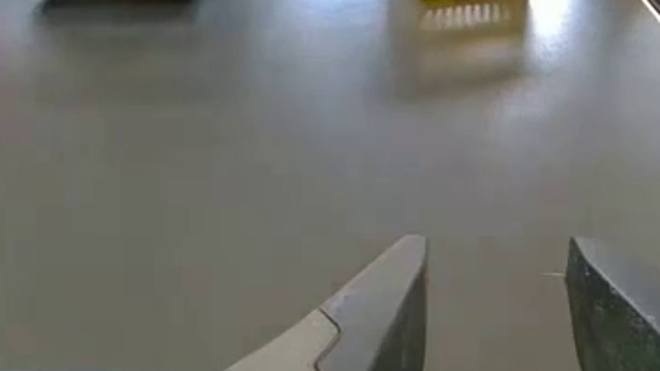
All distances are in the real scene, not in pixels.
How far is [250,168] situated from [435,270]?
11.7 centimetres

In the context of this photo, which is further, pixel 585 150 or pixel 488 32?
pixel 488 32

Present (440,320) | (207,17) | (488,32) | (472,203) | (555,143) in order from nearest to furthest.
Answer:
(440,320), (472,203), (555,143), (488,32), (207,17)

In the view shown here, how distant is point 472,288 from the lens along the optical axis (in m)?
0.251

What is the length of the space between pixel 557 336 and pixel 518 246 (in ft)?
0.159

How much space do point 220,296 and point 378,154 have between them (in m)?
0.111

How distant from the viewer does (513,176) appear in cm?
29.7

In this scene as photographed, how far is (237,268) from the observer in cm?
27.5

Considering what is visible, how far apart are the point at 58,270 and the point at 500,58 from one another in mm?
275

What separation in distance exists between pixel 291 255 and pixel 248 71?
161 mm

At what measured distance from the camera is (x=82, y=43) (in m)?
0.440

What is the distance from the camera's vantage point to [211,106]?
0.369 meters

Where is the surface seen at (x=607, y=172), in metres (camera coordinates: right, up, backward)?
(0.143, 0.006, -0.292)

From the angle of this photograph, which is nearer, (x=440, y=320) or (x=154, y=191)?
(x=440, y=320)

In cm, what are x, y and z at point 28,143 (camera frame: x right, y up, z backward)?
(-16.5, 2.4, -35.9)

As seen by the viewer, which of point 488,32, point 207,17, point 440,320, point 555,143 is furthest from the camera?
point 207,17

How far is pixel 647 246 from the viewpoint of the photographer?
0.834 ft

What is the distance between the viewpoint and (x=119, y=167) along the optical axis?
1.103 ft

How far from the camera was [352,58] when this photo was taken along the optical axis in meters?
0.394

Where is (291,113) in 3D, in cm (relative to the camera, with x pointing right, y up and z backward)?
(-2.1, 4.2, -35.7)

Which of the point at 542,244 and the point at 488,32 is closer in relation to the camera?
the point at 542,244

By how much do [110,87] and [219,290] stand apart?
0.617 ft

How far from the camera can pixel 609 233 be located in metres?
0.263
